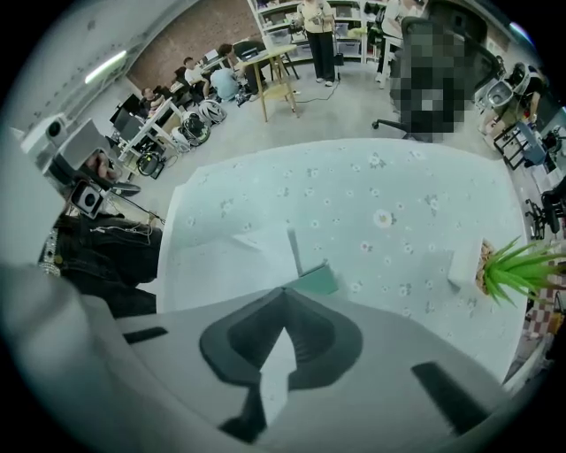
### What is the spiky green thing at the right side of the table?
It is a plant in a white pot.

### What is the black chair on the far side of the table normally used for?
Sitting on

### Depth to the spot seen at <316, 280>, please. Give it in inches.
4.1 inches.

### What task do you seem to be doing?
I seem to be reaching over the table to handle the small flat green object and the white item by my gripper, though the exact task isn't clear.

